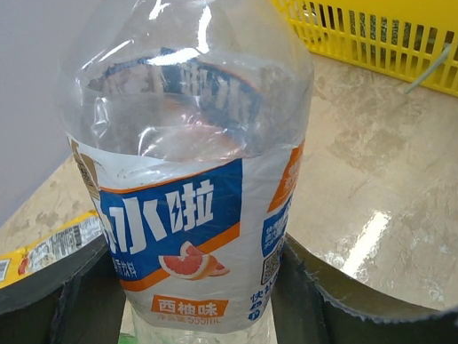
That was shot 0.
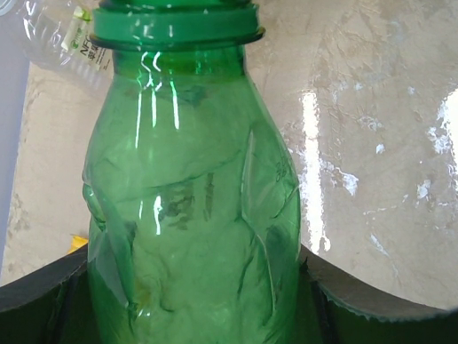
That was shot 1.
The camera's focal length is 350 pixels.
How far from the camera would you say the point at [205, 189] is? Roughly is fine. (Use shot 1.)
It's roughly 70 mm from the lens.
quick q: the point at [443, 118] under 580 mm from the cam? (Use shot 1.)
Yep
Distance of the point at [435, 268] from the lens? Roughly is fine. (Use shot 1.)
The point at [435, 268] sits about 333 mm away.
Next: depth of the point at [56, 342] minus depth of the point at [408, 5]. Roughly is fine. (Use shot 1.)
About -321 mm.
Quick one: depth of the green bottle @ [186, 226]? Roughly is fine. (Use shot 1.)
The green bottle @ [186, 226] sits about 69 mm away.
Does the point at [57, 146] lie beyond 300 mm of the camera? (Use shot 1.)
Yep
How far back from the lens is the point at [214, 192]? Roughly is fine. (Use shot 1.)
Roughly 70 mm from the viewpoint.
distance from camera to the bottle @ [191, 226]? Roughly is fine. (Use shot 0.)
85 mm or so.
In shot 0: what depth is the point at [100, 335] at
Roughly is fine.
Looks like 108 mm.
